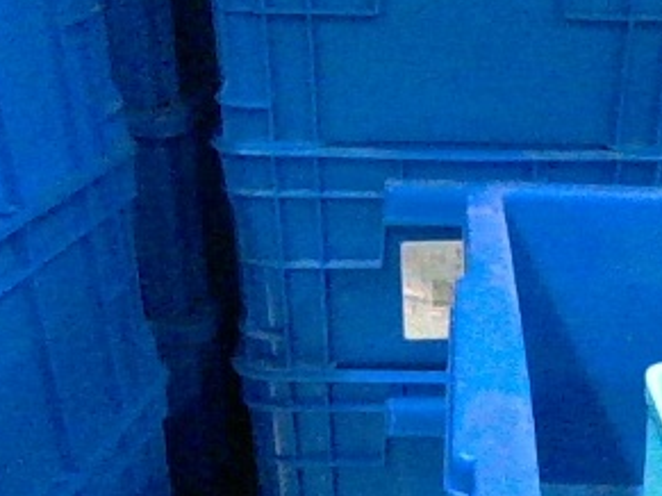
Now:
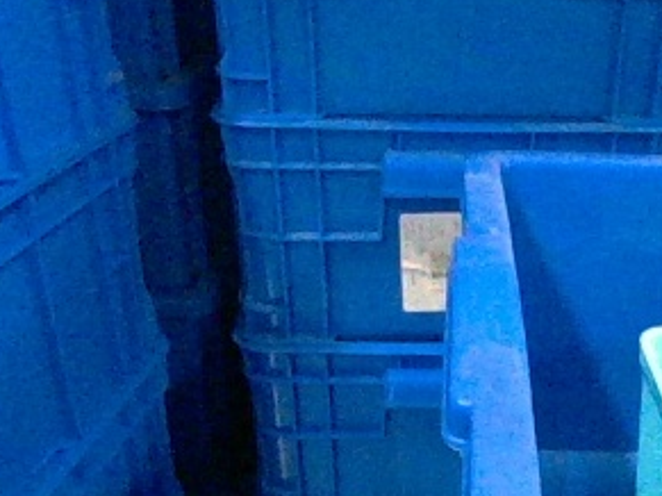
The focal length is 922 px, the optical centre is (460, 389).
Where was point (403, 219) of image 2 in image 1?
[405, 247]
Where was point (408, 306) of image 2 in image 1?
[409, 333]
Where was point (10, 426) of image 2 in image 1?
[5, 461]
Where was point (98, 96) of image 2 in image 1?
[97, 125]
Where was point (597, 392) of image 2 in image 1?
[600, 425]
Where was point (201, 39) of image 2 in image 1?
[201, 66]
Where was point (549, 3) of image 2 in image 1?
[552, 31]
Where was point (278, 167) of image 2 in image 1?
[279, 195]
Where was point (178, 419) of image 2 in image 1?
[177, 446]
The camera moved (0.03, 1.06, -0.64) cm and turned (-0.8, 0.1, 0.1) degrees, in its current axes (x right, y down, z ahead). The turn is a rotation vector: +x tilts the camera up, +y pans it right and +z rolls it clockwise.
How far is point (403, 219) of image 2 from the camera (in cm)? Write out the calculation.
Same point in image 1: (405, 247)
Lens distortion: small
Corrected for the turn = (405, 247) rotated by (0.8, -0.1, -0.1) degrees = (403, 234)
Disparity in y = 234 − 219 = 15 px
Pixels from centre = 234 − 389 = -155 px
Depth = (focal length × move down − pixels from centre × move ahead) / disparity = (922 × 1.06 − (-155) × (-0.64)) / 15 = (977.32 − 99.2) / 15 = 878.12 / 15 = 58.5 cm
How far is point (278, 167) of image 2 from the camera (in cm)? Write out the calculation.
Same point in image 1: (279, 195)
Lens distortion: small
Corrected for the turn = (279, 195) rotated by (0.8, -0.1, -0.1) degrees = (276, 182)
Disparity in y = 182 − 167 = 15 px
Pixels from centre = 182 − 389 = -207 px
Depth = (focal length × move down − pixels from centre × move ahead) / disparity = (922 × 1.06 − (-207) × (-0.64)) / 15 = (977.32 − 132.48) / 15 = 844.84 / 15 = 56.3 cm
